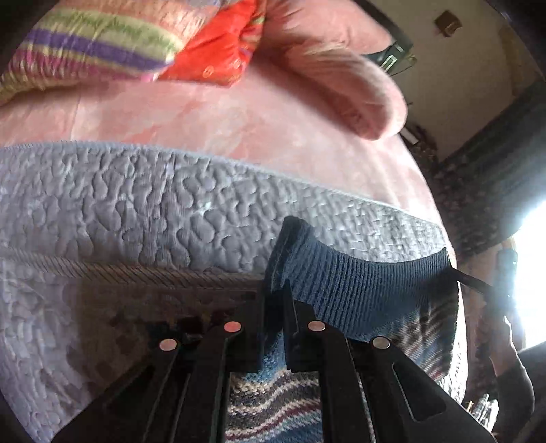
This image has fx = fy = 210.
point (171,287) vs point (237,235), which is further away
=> Point (237,235)
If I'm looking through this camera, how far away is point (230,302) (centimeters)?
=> 18.9 centimeters
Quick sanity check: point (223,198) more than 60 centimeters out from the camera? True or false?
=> False
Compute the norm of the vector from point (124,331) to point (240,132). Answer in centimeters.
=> 30.8 centimeters
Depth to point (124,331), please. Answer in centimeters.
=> 13.0 centimeters
